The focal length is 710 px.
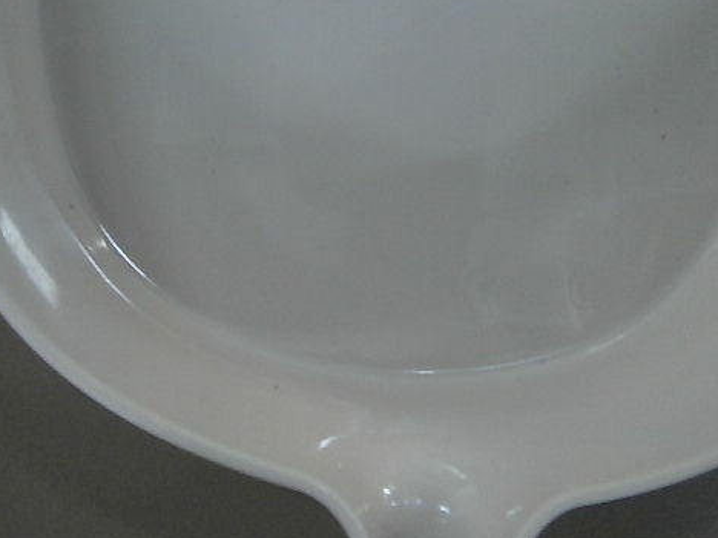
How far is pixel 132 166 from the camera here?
7.24 inches

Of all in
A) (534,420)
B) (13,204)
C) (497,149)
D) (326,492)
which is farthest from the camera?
(497,149)

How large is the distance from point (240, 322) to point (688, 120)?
0.136 m

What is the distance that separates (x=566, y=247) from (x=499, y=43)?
59mm

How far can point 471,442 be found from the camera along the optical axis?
16.7 centimetres

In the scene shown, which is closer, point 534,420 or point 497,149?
point 534,420

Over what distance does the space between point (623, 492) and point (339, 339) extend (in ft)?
0.270

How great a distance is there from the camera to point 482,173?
0.197m

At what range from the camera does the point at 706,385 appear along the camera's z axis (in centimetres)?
16.8

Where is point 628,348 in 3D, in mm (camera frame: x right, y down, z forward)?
(73, 22, 197)

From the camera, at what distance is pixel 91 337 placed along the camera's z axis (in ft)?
0.465

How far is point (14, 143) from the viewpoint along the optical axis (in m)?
0.166

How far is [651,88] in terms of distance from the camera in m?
0.202

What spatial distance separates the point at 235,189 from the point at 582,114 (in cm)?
9.7

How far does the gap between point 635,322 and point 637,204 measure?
33 mm

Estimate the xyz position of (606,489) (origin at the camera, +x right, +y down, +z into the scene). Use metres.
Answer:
(0.047, 0.042, 0.137)

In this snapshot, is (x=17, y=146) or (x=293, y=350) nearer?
(x=17, y=146)

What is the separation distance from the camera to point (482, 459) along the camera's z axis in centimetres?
15.9

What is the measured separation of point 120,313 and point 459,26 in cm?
11.6

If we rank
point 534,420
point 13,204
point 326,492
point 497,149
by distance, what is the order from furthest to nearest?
point 497,149, point 534,420, point 13,204, point 326,492

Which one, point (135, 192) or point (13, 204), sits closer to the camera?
point (13, 204)

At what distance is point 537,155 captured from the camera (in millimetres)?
198

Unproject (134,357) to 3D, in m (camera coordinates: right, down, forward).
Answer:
(-0.047, 0.019, 0.148)
